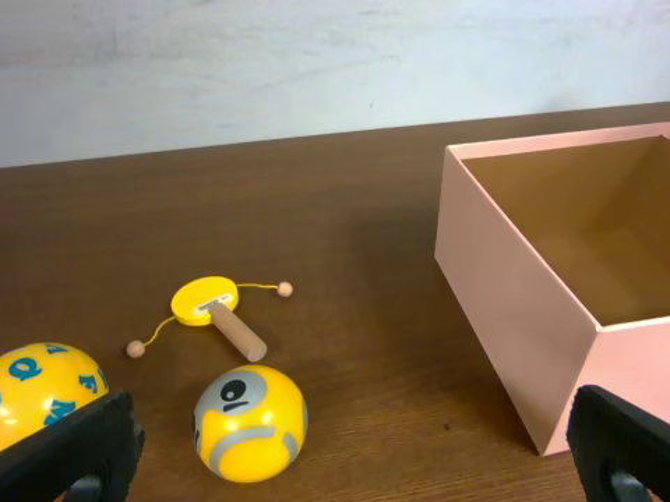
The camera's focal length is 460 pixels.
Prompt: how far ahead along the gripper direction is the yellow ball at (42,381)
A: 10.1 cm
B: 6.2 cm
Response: A

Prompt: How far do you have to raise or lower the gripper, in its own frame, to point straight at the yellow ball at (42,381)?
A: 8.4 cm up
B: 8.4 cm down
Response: B

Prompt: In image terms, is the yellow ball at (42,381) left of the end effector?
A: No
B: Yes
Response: B

